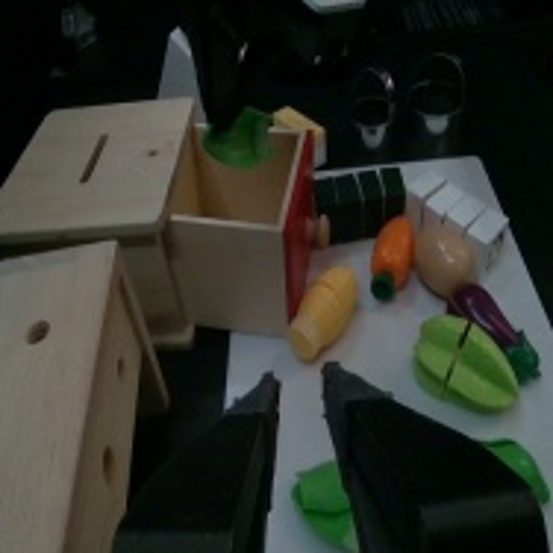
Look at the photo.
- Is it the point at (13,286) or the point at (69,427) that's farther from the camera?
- the point at (13,286)
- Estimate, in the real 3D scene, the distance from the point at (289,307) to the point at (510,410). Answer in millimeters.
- 175 mm
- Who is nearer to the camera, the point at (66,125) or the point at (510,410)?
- the point at (510,410)
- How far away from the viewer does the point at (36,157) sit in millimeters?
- 407 mm
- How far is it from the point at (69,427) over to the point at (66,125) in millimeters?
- 284 mm
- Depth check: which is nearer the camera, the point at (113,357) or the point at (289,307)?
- the point at (113,357)
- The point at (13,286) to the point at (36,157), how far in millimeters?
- 157 mm
